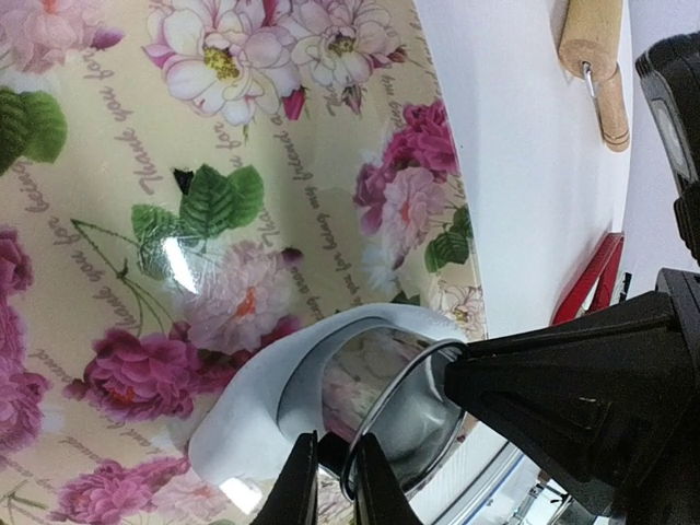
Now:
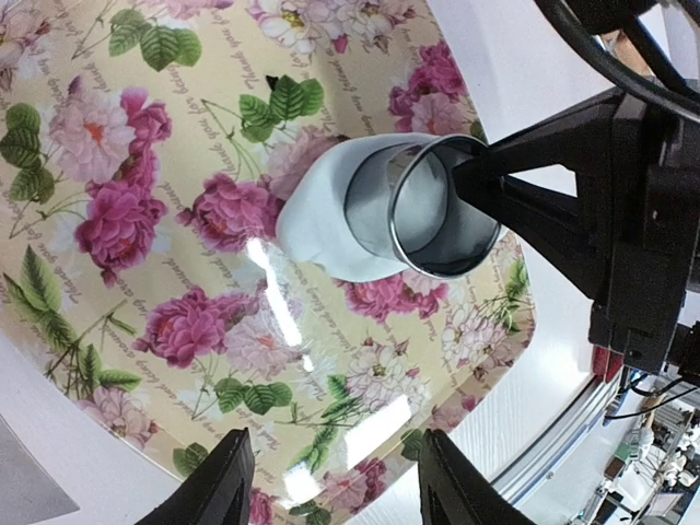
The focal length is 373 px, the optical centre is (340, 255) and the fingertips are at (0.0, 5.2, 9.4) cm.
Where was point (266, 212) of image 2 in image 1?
[186, 369]
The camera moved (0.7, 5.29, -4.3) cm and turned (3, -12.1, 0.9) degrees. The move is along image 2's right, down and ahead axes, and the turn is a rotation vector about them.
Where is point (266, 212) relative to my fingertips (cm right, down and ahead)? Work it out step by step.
Match in image 1: (186, 369)
Lens distortion: large, but it mostly cancels out here
Corrected for the turn = (186, 369) rotated by (-3, 12.1, -0.9) degrees = (272, 385)
Disparity in y = 385 − 212 = 173 px
Pixels from centre = 385 − 255 = 130 px
Depth = (focal length × move down − pixels from centre × move ahead) / disparity = (373 × 5.29 − 130 × (-4.3)) / 173 = (1973.17 − (-559)) / 173 = 2532.17 / 173 = 14.6 cm
Right of the camera = (x − centre x) × depth / focal length = (266 − 340) × 14.6 / 373 = -2.9 cm
Down from the camera = (y − centre y) × depth / focal length = (212 − 255) × 14.6 / 373 = -1.7 cm
From the fingertips = (right, down, depth) − fingertips = (-2.9, -1.7, 14.6) − (0.0, 5.2, 9.4) = (-2.9, -6.9, 5.2) cm
If I closed now, would that point be between the fingertips? no
